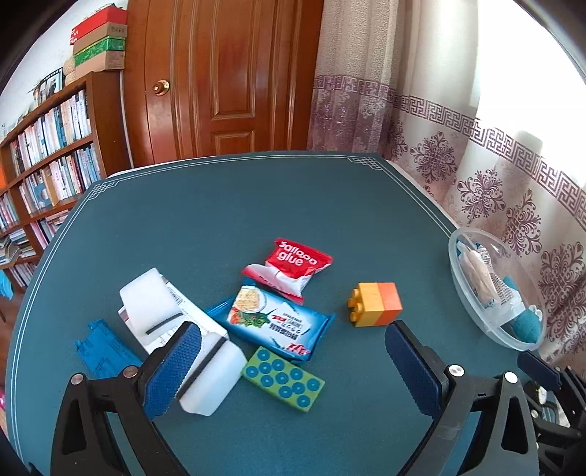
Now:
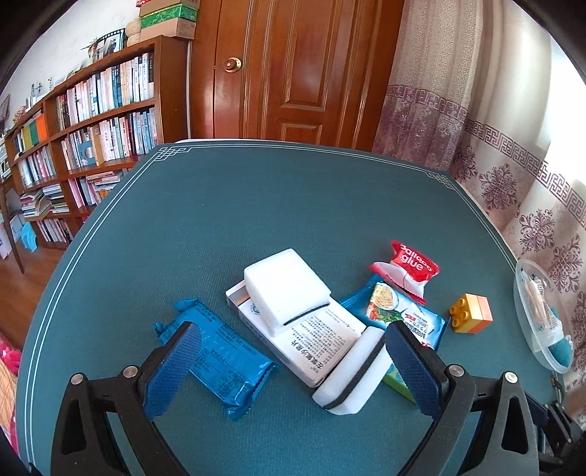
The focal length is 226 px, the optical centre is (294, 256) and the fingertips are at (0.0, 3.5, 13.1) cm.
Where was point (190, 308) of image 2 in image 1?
[96, 326]
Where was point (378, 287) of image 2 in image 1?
[243, 291]
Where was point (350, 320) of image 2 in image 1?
[211, 327]
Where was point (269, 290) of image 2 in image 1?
[133, 305]
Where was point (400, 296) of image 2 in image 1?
[269, 297]
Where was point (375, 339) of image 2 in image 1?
[211, 343]
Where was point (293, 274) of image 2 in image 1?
[152, 290]
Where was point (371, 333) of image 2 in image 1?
[208, 338]
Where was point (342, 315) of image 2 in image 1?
[204, 322]
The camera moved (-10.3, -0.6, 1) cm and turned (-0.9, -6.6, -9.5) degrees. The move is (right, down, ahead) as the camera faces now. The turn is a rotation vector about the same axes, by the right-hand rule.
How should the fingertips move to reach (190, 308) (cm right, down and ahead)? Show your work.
In image 1: (96, 326)
Lens distortion: too large to triangulate
Estimated depth ≈ 16.2 cm
Right of the camera ≈ -8.2 cm
Down from the camera ≈ 4.0 cm
From the fingertips = (right, down, depth) − fingertips = (-8.2, 4.0, 16.2) − (0.0, 3.5, 13.1) = (-8.2, 0.5, 3.1) cm
Is that point where the fingertips would close? no
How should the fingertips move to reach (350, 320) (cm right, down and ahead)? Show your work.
In image 1: (211, 327)
Lens distortion: too large to triangulate
Estimated depth ≈ 17.2 cm
Right of the camera ≈ 4.5 cm
Down from the camera ≈ 5.1 cm
From the fingertips = (right, down, depth) − fingertips = (4.5, 5.1, 17.2) − (0.0, 3.5, 13.1) = (4.5, 1.6, 4.1) cm
Is that point where the fingertips would close? no
